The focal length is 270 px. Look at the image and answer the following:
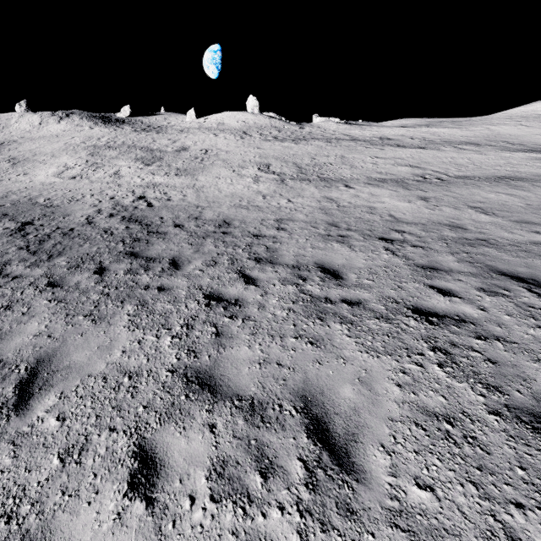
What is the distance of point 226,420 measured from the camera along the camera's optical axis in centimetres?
324

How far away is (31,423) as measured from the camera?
331cm

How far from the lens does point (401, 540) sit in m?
2.21

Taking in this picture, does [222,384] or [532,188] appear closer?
[222,384]

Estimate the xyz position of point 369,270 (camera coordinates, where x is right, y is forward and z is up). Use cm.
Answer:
(241, 657, -1)

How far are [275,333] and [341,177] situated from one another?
16062 mm

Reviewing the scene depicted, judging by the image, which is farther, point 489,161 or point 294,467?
point 489,161

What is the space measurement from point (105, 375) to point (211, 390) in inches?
64.7

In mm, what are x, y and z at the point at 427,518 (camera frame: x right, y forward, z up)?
(1348, 2326, -2134)

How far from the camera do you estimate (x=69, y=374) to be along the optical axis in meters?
3.97

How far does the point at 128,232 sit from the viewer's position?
1014cm

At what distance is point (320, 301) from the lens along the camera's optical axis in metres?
5.45

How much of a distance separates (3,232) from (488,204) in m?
19.8

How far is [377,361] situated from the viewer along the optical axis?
3928mm

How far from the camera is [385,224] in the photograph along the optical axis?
9.92 m

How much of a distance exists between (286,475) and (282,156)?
2538cm

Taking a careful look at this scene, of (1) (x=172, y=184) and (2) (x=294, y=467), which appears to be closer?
(2) (x=294, y=467)

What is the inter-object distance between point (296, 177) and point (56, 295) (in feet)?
51.7

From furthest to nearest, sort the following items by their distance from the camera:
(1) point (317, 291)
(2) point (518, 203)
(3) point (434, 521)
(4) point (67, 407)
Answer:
(2) point (518, 203), (1) point (317, 291), (4) point (67, 407), (3) point (434, 521)

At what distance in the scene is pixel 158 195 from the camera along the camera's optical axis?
53.3 ft

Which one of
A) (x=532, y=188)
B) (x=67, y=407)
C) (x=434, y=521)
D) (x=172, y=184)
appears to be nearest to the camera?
(x=434, y=521)

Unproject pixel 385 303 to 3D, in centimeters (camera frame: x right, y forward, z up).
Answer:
(222, 525, -65)

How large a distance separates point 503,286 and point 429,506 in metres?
5.02
